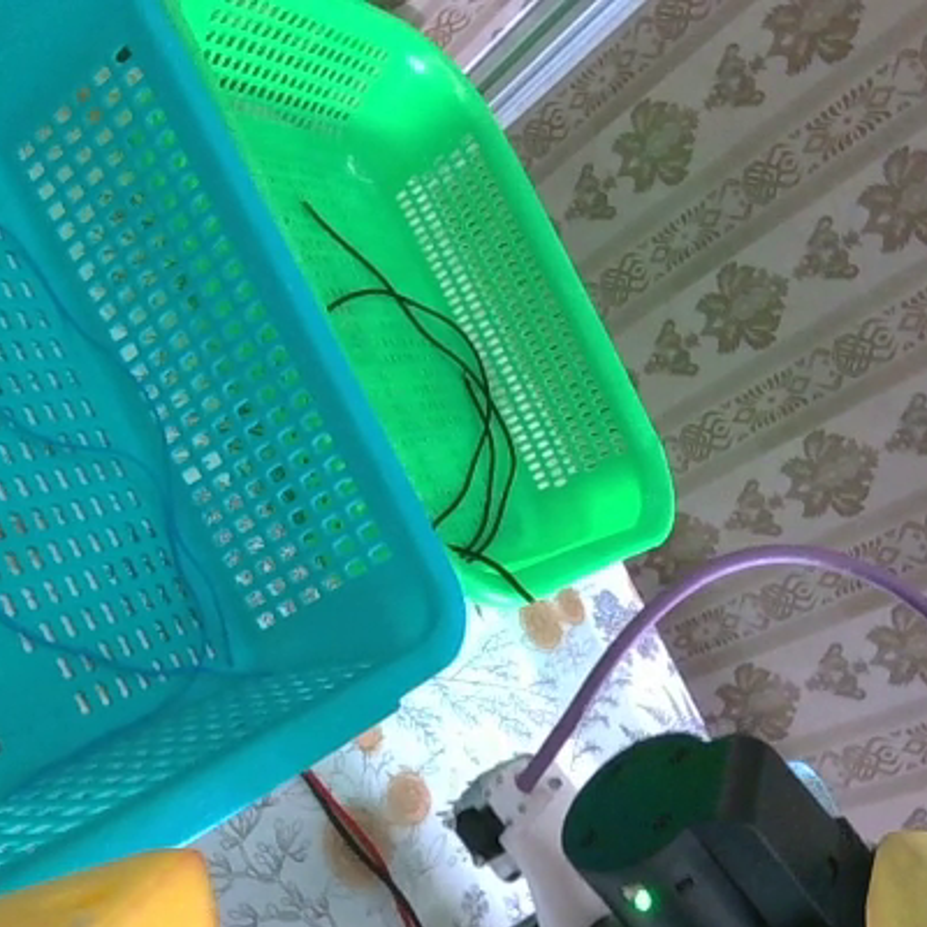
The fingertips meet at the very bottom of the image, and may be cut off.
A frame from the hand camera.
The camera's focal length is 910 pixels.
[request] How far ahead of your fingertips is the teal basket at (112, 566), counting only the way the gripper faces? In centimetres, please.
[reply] Approx. 27.0 cm.
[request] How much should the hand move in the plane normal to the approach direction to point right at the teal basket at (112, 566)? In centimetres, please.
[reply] 17.7 cm to the left / 9.7 cm down.
